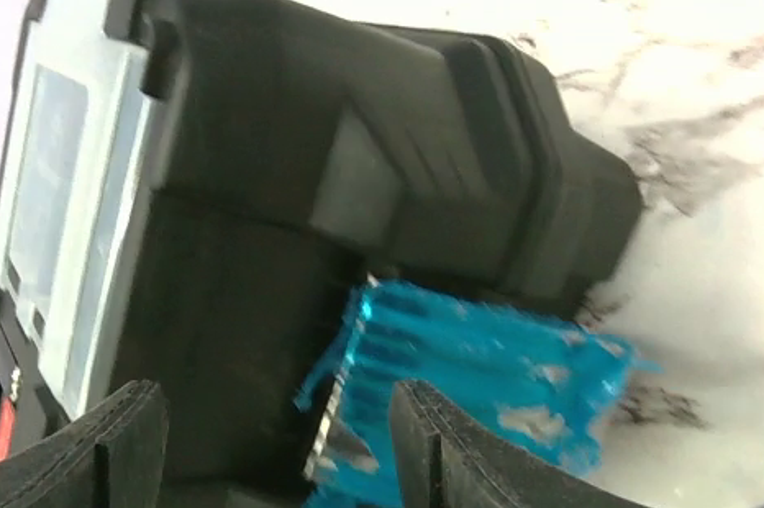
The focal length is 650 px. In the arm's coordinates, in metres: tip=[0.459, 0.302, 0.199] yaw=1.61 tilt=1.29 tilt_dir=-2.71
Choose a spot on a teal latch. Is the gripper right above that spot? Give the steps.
Teal latch: at (481, 374)
Where the gripper would land: (649, 415)
Error right in the image ≈ 0.010 m (as if seen from straight overhead; perspective puts the point's pixel left of the landing spot)
Error up in the image ≈ 0.008 m
Image right, in the arm's axes = (cos(yaw), sin(yaw)) = (cos(1.61), sin(1.61)) = (-0.039, 0.999)
Image up, in the arm's axes = (-sin(yaw), cos(yaw)) = (-0.999, -0.039)
Move = error right × image right + error up × image up = 0.010 × (-0.039, 0.999) + 0.008 × (-0.999, -0.039) = (-0.008, 0.010) m
Goal = tip + move = (0.459, 0.302) + (-0.008, 0.010) = (0.451, 0.312) m
Distance to move = √((-0.008)² + 0.010²) = 0.013 m
Lined up (within 0.02 m)? 0.013 < 0.02, so yes
